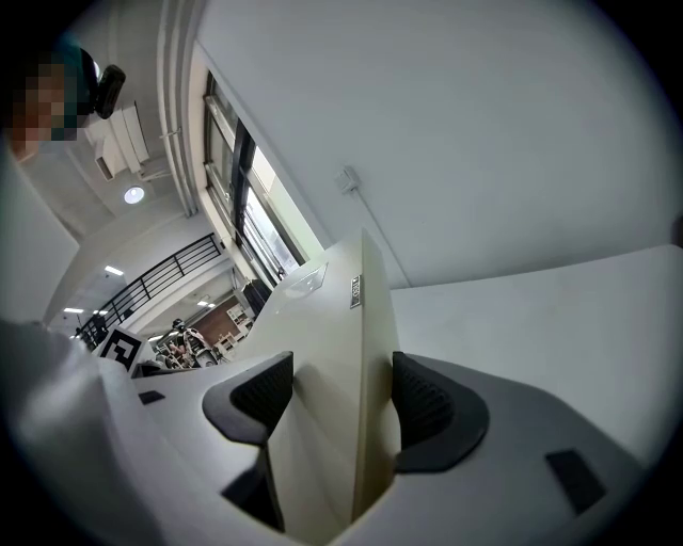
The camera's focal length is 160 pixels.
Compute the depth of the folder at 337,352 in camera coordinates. 0.09 metres
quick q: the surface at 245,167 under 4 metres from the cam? yes
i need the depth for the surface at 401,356 0.08 metres
